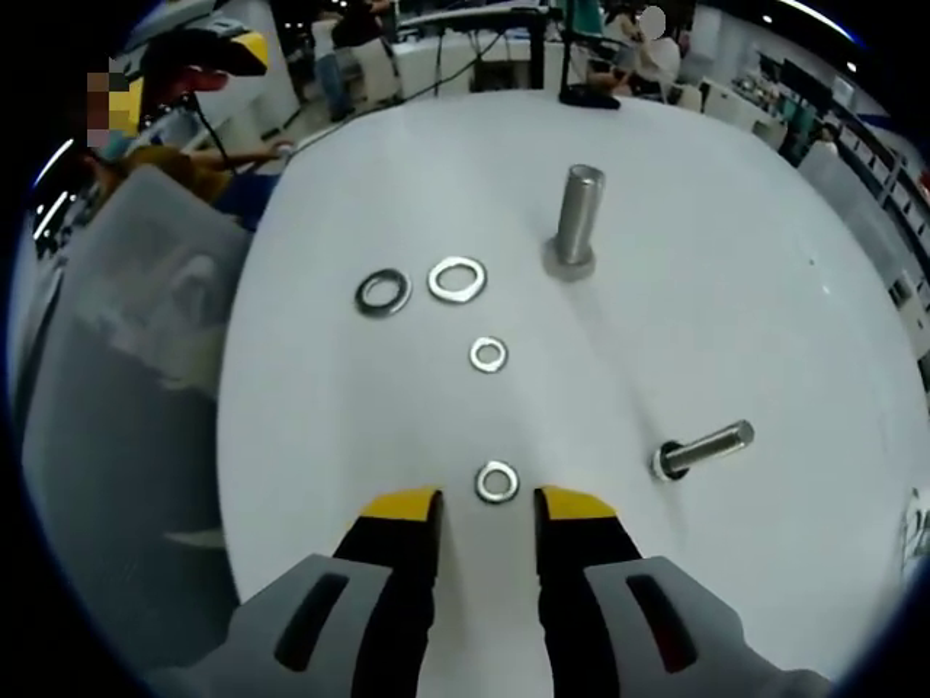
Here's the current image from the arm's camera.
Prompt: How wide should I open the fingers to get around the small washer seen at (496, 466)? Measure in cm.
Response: 1.7

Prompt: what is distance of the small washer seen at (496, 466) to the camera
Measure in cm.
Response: 12.3

